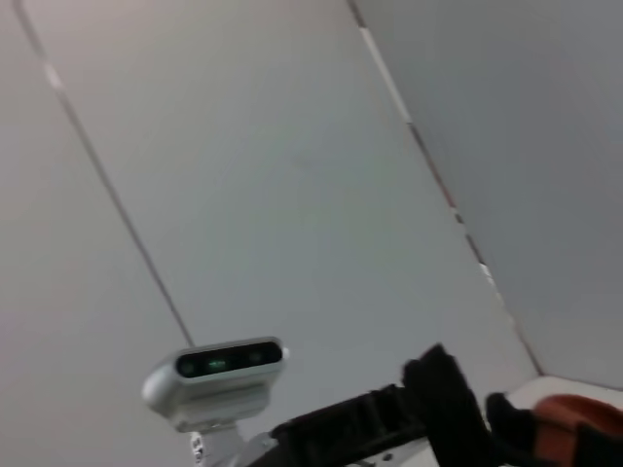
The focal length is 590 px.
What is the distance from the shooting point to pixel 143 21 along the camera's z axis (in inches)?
29.72

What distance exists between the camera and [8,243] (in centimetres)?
70.5

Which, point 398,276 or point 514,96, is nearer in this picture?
point 514,96

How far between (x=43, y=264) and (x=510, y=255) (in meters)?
0.574

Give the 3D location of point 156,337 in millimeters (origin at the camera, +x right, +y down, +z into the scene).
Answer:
(-200, 126, 732)

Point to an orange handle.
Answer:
(574, 428)

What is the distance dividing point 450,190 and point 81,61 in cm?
50.4

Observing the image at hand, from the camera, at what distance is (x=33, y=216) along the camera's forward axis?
0.713m

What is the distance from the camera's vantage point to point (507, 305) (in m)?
0.816

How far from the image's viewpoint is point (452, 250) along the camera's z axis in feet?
2.710

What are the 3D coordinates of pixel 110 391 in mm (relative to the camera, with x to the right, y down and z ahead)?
(-250, 189, 717)

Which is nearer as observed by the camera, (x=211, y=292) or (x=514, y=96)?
(x=514, y=96)

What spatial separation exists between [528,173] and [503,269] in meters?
0.178

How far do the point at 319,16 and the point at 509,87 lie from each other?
31.2cm

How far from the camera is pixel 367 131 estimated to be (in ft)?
2.652

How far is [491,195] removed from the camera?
2.386 feet

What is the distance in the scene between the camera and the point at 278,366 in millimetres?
371
